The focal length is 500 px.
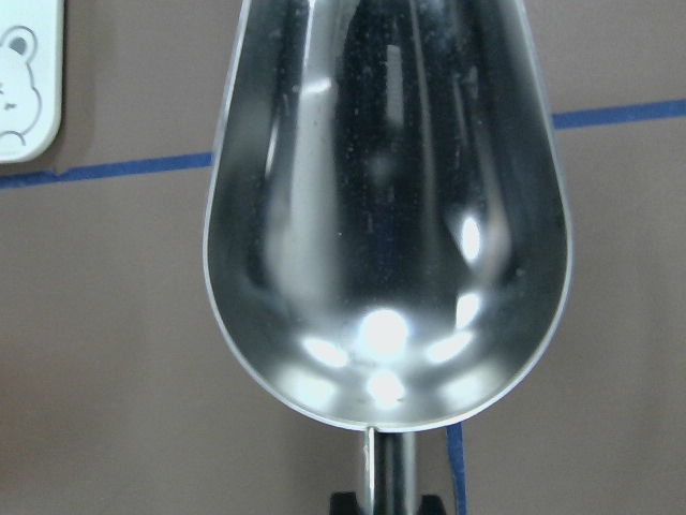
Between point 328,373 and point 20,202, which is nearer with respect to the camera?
point 328,373

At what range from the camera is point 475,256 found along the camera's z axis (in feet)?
0.462

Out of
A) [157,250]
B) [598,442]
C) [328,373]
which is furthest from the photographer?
[157,250]

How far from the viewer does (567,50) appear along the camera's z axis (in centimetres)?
29.6

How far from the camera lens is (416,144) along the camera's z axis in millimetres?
144

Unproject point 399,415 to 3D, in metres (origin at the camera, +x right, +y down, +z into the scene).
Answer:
(0.014, 0.042, 0.130)

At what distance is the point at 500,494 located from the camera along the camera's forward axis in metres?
0.286

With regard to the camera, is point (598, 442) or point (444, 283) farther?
point (598, 442)

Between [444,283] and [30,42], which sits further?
[30,42]

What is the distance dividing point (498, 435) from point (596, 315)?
3.49 inches

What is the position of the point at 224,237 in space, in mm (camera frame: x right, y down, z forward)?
(-36, -6, 151)

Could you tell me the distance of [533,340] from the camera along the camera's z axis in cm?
13.6

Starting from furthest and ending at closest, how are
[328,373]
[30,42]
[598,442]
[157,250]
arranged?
[30,42], [157,250], [598,442], [328,373]

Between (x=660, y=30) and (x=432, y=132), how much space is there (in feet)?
0.768

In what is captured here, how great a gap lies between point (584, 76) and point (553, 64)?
0.019 meters

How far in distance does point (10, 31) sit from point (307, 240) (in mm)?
357

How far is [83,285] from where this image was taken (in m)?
0.341

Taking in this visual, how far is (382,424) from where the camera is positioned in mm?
130

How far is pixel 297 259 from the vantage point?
145 mm

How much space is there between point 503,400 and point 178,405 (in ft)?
0.669

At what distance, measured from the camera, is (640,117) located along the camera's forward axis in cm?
28.6

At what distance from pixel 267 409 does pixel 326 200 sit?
0.207m

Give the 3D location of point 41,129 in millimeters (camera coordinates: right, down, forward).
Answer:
(-215, -90, 351)
